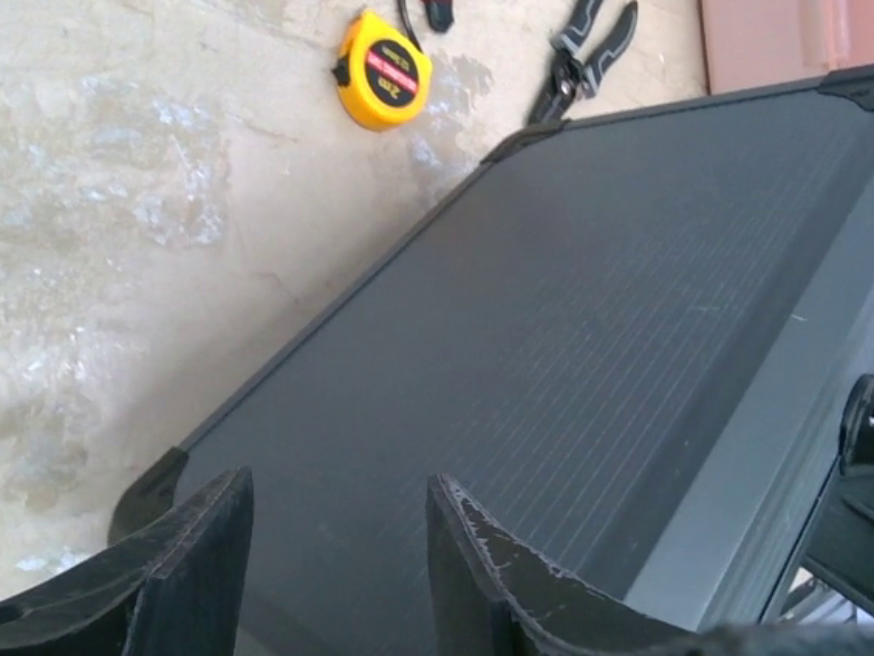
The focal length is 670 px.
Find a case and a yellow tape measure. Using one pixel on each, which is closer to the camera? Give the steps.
Case: pixel (602, 347), depth ≈ 21.7 cm
Yellow tape measure: pixel (384, 65), depth ≈ 39.2 cm
Compare the depths: 21.7 < 39.2
Closer: case
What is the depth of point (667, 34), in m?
0.589
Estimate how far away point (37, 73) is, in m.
0.306
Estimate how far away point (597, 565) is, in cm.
16.1
